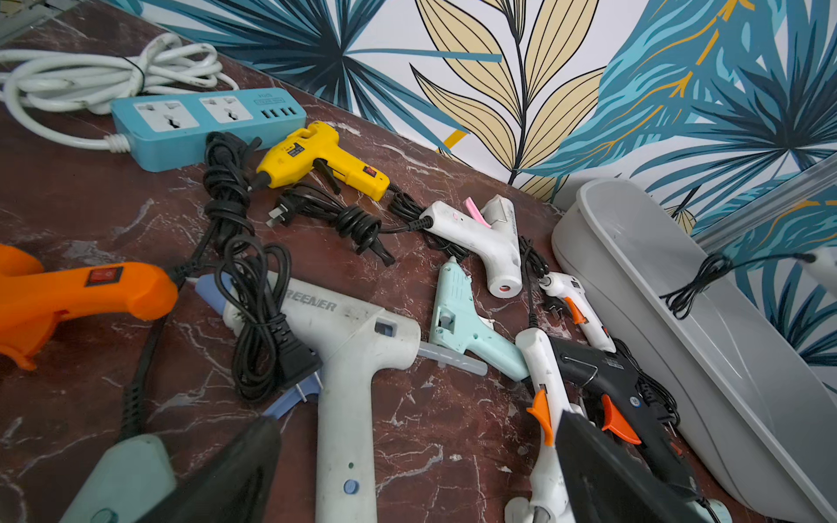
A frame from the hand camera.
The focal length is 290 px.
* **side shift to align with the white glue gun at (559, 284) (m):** 0.180 right
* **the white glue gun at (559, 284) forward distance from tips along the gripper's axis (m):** 0.256
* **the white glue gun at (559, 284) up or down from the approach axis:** down
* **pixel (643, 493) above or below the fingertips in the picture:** below
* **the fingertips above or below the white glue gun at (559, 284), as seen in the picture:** below
